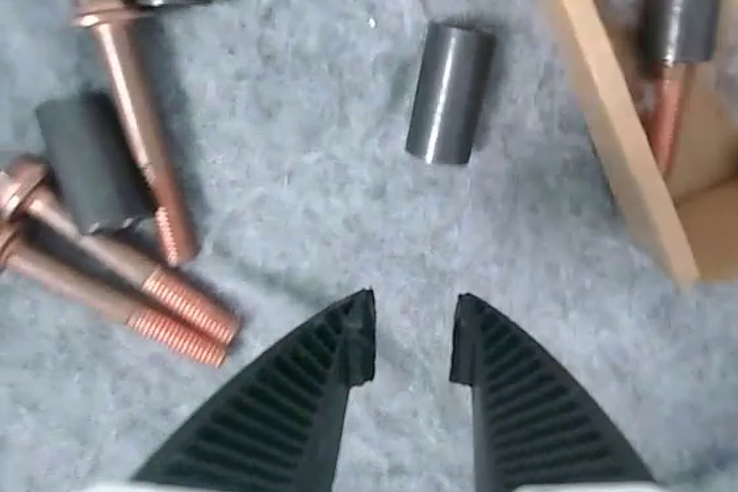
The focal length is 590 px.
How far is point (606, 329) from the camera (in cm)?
19.0
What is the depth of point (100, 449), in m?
0.199
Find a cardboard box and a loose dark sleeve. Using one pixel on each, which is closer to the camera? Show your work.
Cardboard box: at (600, 99), depth ≈ 13.0 cm
Loose dark sleeve: at (449, 93), depth ≈ 15.4 cm
Comparison: 13.0 < 15.4
Closer to the camera: cardboard box
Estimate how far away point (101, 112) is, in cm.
16.1
